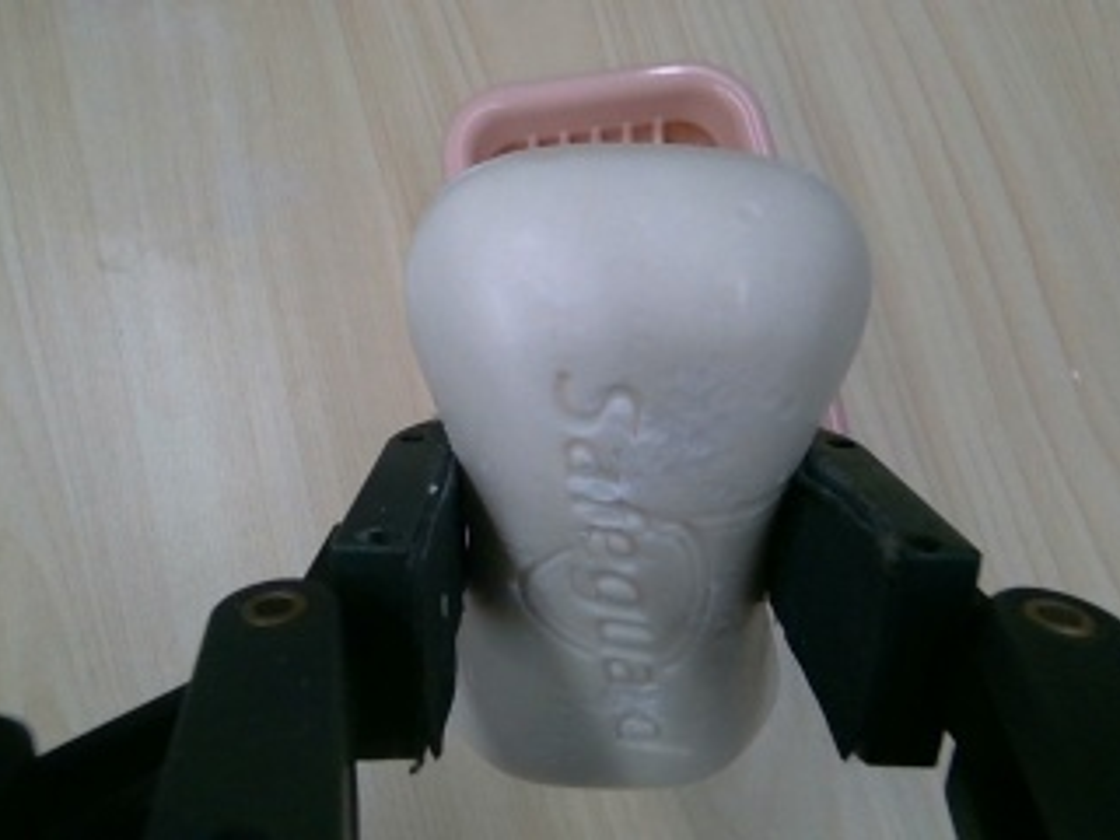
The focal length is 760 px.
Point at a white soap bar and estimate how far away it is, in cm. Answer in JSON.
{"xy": [638, 274], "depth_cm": 7.5}
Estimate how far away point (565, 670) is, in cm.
8.9
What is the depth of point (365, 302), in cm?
21.5
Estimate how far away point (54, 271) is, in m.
0.213
